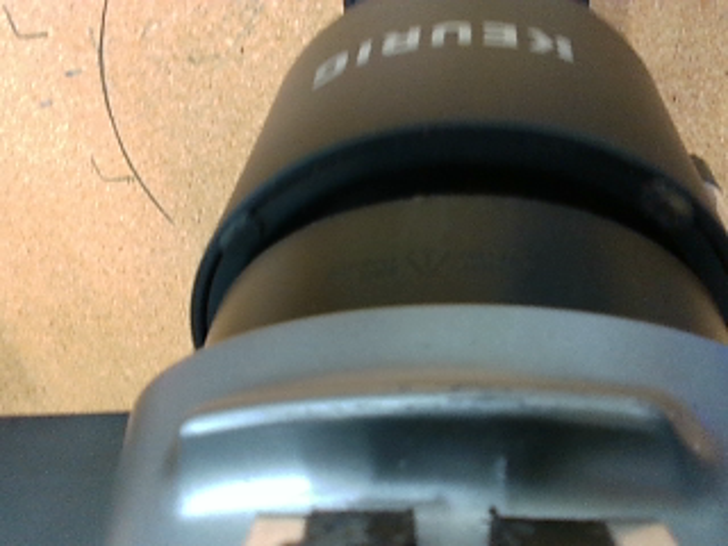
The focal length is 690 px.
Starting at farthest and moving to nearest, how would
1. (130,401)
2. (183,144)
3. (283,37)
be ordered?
(130,401) → (183,144) → (283,37)

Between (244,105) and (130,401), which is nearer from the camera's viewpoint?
(244,105)

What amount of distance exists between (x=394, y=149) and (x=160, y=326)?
0.467m

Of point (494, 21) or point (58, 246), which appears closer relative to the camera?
point (494, 21)

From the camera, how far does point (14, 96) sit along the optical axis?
0.436m

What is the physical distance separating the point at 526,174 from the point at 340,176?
34 millimetres

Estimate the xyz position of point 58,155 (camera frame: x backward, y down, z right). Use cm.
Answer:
(-46.1, -7.6, -20.9)

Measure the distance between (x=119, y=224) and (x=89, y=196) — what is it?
27 millimetres

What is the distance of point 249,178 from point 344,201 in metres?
0.024

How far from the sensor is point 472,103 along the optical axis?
0.411 feet

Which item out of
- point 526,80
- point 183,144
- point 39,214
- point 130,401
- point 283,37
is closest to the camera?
point 526,80

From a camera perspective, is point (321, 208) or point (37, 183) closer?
point (321, 208)

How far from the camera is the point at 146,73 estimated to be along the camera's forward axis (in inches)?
16.45

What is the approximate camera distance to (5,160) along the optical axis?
18.37 inches

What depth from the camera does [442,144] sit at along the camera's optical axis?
4.86 inches

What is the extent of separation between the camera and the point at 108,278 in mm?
526

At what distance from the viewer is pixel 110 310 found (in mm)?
547

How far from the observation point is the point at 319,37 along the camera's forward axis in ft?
0.596

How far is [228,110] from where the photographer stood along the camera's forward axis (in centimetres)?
42.7

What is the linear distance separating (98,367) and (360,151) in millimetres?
529

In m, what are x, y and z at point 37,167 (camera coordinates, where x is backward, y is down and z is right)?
(-0.468, -0.070, -0.226)

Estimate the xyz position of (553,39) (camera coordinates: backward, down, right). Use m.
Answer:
(-0.149, -0.049, 0.038)

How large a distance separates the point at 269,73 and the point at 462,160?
31.1cm
